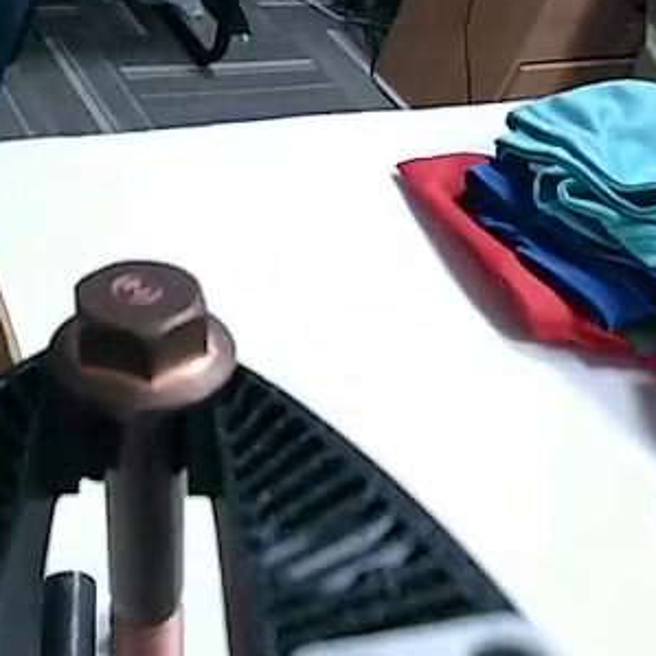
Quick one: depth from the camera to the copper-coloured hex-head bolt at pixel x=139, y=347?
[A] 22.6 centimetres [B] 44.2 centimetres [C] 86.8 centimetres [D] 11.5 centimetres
D
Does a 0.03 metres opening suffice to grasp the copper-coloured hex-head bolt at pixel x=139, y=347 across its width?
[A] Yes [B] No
A
